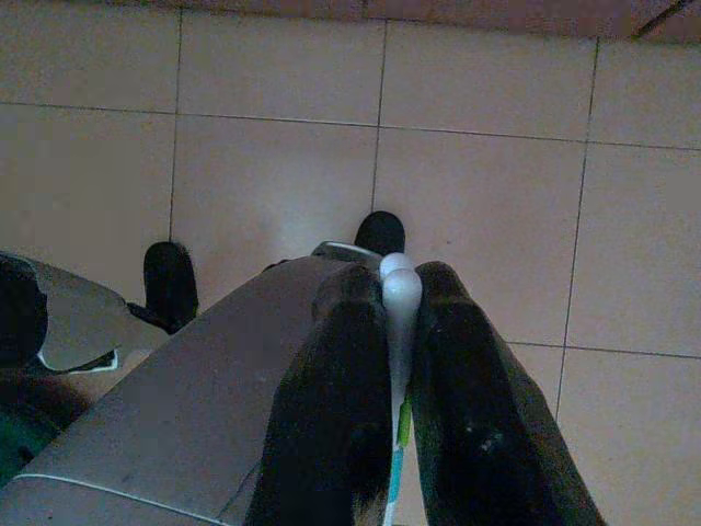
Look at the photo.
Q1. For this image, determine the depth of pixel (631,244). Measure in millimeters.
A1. 639 mm.

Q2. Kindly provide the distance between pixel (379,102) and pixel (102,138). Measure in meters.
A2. 0.409 m.

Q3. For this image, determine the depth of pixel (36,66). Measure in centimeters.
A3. 63.8 cm.

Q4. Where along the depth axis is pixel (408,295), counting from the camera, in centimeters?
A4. 8.3 cm.

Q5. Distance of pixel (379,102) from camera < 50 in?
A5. Yes.

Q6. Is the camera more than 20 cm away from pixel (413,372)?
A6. No.

